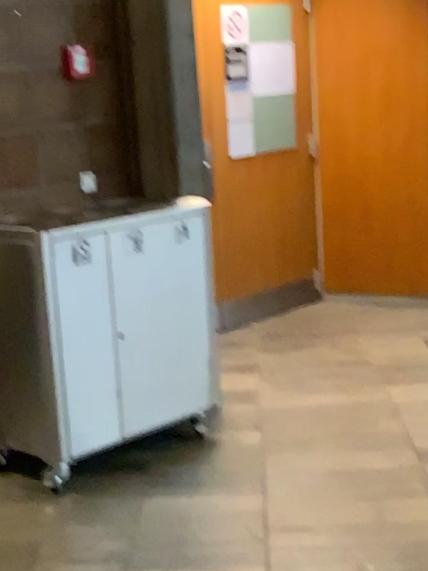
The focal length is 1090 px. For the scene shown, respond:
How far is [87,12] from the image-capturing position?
4753 mm

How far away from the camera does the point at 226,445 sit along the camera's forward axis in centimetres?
454

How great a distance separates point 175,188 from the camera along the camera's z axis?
496 centimetres

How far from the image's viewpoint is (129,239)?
13.9 ft

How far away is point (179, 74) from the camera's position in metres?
4.87

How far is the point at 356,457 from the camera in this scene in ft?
14.2

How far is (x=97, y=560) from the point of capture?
3.52m

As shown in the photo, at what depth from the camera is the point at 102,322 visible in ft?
13.7

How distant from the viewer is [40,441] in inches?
161
